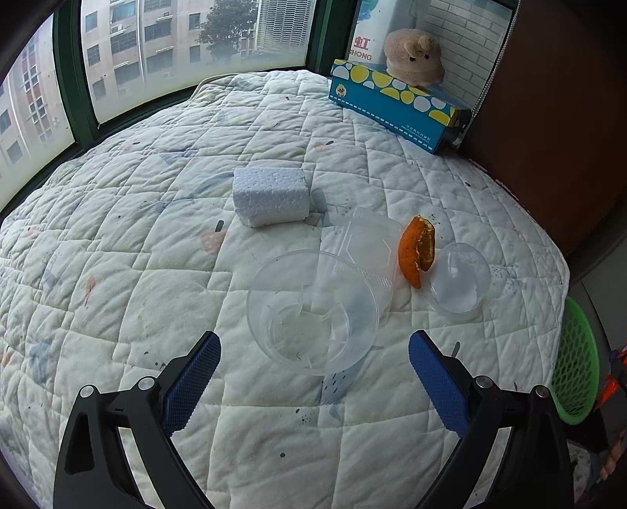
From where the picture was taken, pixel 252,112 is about 0.316 m away.
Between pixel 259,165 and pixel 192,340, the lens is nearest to pixel 192,340.
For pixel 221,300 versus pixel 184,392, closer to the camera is pixel 184,392.
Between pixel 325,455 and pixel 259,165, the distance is 0.266 m.
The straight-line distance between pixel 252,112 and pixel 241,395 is 0.375 m.
